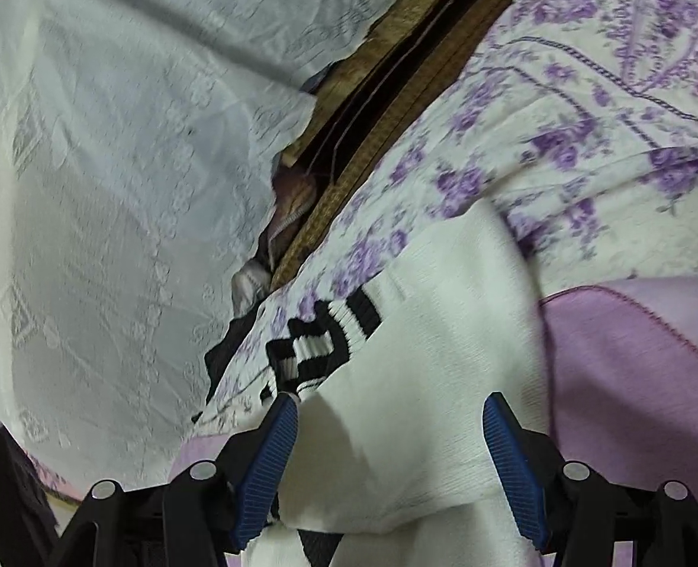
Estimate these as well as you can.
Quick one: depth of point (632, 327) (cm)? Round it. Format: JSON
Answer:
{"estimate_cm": 11}
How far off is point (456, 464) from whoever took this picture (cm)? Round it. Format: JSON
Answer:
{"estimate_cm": 14}
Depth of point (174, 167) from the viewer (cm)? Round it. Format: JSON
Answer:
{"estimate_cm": 48}
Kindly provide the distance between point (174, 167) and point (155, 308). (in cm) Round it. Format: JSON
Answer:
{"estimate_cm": 30}
